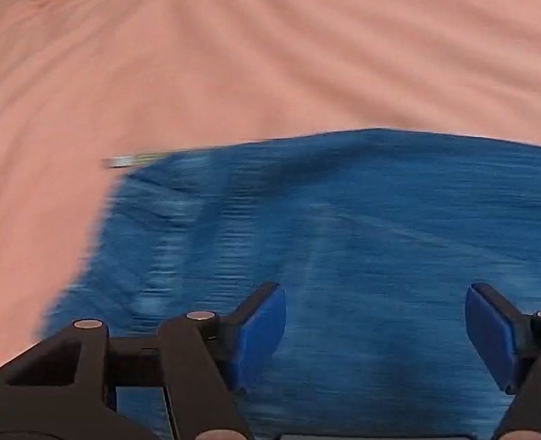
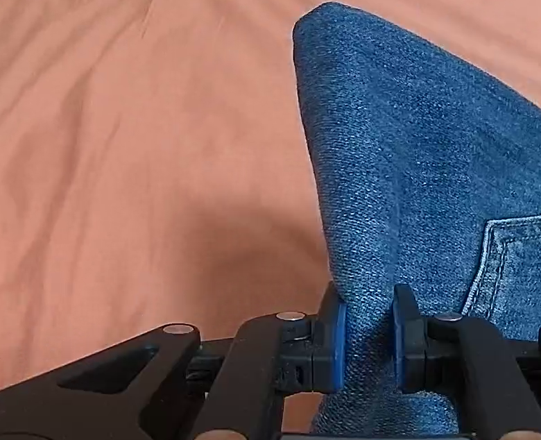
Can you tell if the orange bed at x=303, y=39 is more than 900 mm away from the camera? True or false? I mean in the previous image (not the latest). false
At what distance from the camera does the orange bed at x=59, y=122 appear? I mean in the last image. Maybe 432 mm.
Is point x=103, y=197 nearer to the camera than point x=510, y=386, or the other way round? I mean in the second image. That would be point x=510, y=386.
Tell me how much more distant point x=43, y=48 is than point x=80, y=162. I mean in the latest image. 73 mm, approximately.
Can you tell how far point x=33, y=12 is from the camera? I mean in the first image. Around 587 mm.
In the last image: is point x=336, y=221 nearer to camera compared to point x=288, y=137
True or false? true
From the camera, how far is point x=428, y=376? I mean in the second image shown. It's 96 mm away.
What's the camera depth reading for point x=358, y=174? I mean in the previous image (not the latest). 297 mm or so.
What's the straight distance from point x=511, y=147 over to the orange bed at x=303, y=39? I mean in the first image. 220 mm or so.
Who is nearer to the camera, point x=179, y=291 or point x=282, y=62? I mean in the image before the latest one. Point x=179, y=291 is nearer.
